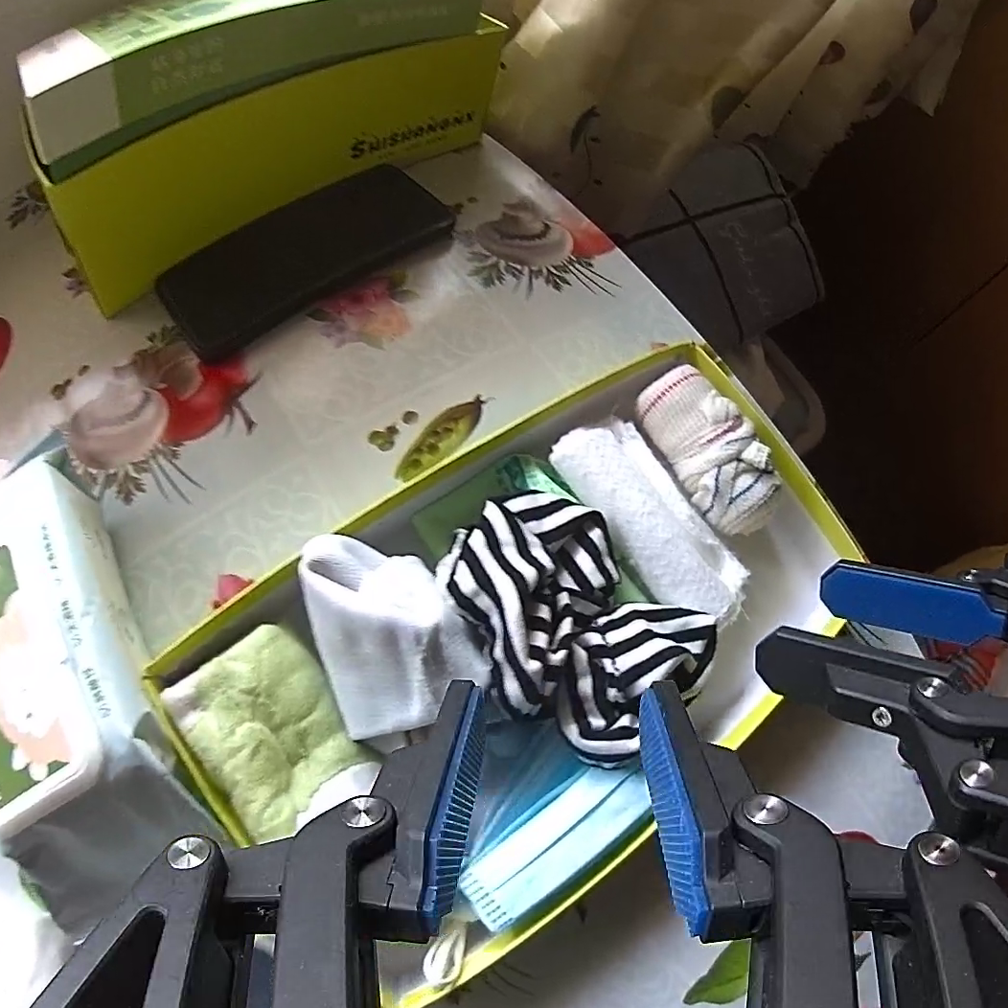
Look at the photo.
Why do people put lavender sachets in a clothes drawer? To add a nice scent and deter moths.
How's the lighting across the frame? It's bright on the left and over the table, but the right side falls into dark shadow.
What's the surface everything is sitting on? A table with a pale cover printed with vegetables and flowers.
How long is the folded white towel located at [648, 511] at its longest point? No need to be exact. 103 mm
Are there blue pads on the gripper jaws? Yes, the jaws have blue pads on them.
